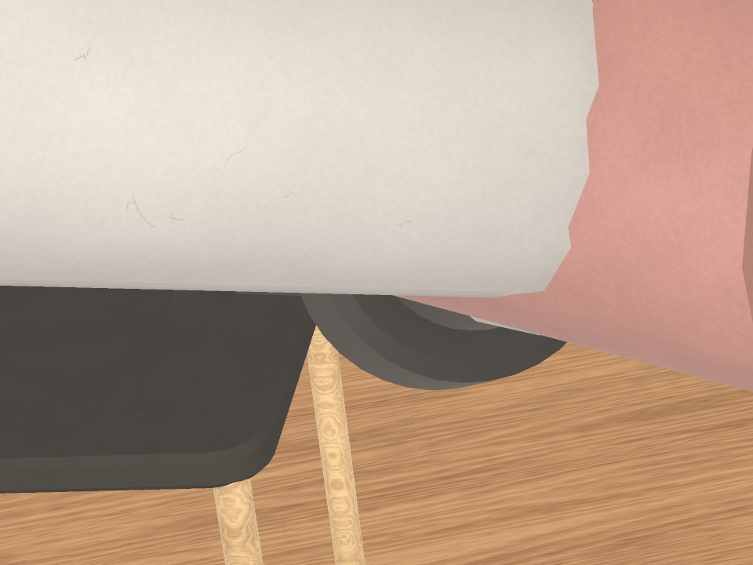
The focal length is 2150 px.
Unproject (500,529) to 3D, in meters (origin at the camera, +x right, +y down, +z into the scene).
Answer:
(0.131, 0.260, 2.270)

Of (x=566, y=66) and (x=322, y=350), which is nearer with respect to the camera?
(x=566, y=66)

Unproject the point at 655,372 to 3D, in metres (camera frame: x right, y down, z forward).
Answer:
(0.329, 0.106, 2.541)

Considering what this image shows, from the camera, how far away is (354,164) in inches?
11.28

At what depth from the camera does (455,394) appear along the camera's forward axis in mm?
2545

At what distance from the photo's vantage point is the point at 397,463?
7.924 feet

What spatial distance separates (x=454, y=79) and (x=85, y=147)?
52 millimetres

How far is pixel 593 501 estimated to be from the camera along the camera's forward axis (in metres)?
2.30

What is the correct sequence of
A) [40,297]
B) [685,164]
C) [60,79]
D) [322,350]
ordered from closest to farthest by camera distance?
1. [60,79]
2. [685,164]
3. [40,297]
4. [322,350]

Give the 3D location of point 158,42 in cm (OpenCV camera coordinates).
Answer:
(-2.8, -3.0, 27.3)

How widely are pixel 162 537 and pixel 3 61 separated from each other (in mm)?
2092

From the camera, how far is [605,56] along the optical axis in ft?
0.99

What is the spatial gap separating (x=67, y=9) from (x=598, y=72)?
0.08m

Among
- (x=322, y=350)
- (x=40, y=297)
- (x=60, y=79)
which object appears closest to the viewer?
(x=60, y=79)

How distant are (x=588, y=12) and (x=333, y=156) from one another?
0.05 m

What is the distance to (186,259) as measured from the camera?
28.9 cm

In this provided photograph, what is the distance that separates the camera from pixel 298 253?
294 mm

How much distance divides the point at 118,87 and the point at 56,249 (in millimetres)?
24

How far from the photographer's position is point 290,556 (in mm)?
2266

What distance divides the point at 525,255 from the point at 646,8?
3.9 centimetres

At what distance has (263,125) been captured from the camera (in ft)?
0.92

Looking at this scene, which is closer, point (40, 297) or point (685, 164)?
point (685, 164)
